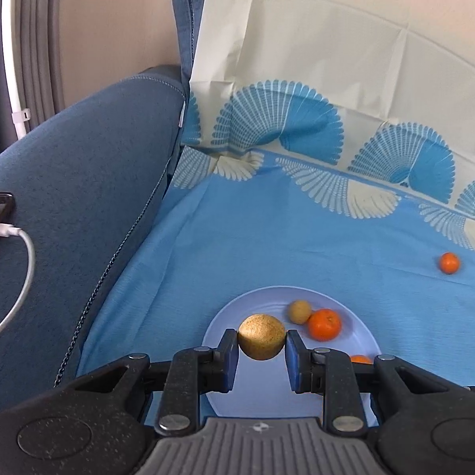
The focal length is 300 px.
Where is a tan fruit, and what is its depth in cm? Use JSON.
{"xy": [261, 332], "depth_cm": 13.5}
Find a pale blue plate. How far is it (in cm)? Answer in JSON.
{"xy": [261, 393], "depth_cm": 26.9}
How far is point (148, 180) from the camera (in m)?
0.39
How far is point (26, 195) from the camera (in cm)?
19.0
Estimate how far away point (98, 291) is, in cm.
28.1
